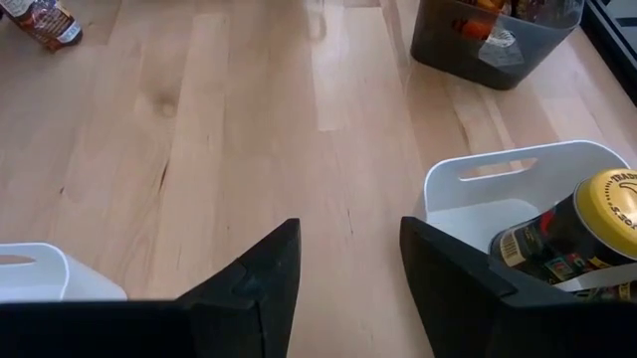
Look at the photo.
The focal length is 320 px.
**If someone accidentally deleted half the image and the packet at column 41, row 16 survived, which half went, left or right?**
right

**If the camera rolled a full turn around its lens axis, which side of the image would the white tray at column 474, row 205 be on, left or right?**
right

